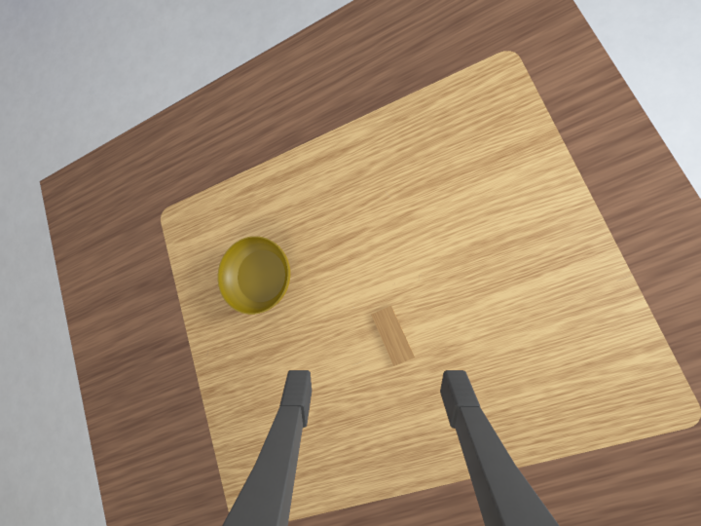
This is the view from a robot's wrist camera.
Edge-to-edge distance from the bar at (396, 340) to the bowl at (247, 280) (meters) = 0.10
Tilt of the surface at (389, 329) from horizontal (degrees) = 0
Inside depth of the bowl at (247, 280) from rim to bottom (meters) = 0.02
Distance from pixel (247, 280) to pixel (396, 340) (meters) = 0.20
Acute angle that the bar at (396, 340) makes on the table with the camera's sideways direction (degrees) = 66
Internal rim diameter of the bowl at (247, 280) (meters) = 0.09
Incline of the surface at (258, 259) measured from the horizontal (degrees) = 0
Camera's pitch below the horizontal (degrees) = 76
